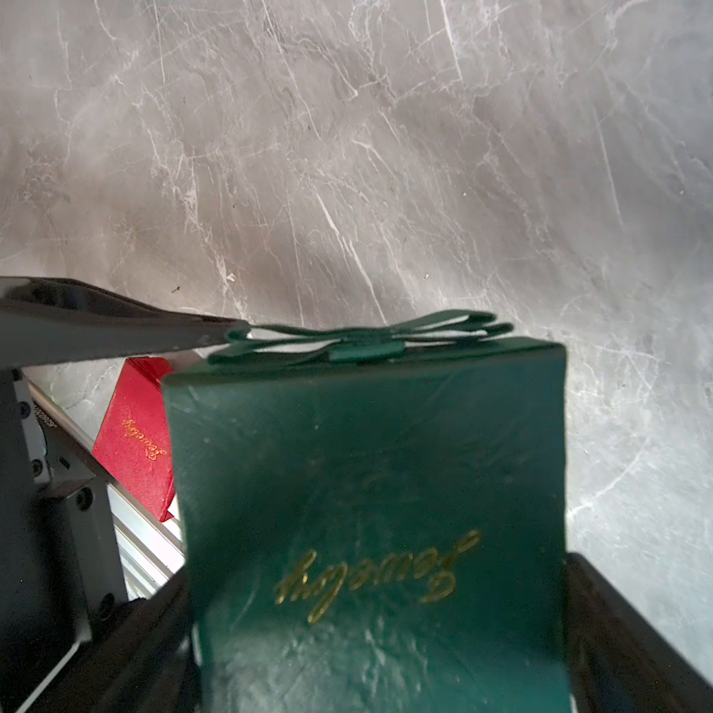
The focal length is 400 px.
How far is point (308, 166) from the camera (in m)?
0.283
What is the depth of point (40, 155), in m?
0.368
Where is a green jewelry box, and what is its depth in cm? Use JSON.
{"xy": [370, 458], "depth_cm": 8.1}
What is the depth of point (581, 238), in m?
0.231
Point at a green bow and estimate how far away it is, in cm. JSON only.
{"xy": [338, 350], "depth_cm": 8.3}
